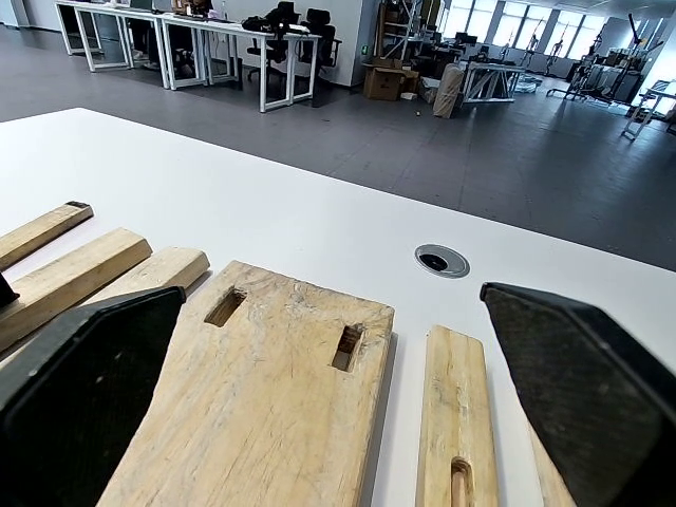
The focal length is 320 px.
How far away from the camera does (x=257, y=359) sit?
0.618 feet

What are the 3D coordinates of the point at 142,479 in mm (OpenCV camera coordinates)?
(-83, 88, 137)

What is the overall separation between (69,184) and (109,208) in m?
0.082

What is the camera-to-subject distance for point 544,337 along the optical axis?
6.9 cm

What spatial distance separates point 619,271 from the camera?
1.208ft

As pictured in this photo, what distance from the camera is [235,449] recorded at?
15.0 centimetres

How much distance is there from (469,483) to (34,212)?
17.20 inches

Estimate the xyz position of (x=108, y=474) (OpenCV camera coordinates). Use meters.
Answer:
(-0.045, 0.040, 0.063)

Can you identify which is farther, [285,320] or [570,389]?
[285,320]

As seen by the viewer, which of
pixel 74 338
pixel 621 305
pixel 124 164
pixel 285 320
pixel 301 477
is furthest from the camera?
pixel 124 164

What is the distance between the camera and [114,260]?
25.9 cm

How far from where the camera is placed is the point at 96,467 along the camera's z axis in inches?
2.38

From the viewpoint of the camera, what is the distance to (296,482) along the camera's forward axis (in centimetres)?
14.2

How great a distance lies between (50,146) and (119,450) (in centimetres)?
56.7

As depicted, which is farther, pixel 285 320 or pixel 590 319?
pixel 285 320

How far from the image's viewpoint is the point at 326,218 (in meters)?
0.384

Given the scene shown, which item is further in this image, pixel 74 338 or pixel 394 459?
pixel 394 459

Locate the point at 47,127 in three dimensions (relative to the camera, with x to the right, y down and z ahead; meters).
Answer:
(-0.457, -0.232, 0.503)

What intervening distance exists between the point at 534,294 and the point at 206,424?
0.501ft

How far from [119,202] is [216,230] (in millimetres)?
120

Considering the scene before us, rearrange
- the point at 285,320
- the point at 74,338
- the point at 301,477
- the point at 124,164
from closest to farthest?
1. the point at 74,338
2. the point at 301,477
3. the point at 285,320
4. the point at 124,164

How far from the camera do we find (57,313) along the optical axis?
22.8 centimetres

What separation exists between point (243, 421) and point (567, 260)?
392 millimetres
